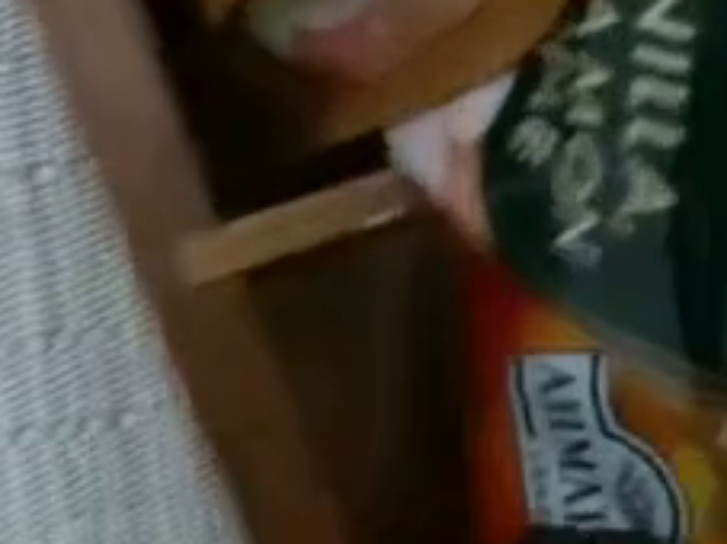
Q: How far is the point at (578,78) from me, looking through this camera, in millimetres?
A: Roughly 92mm.
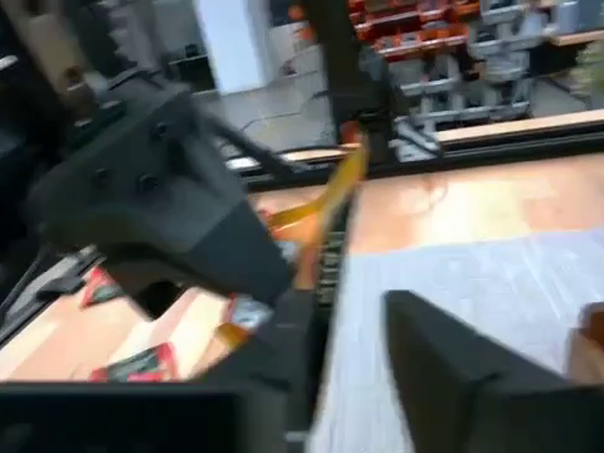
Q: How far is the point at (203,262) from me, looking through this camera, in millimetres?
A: Roughly 124mm.
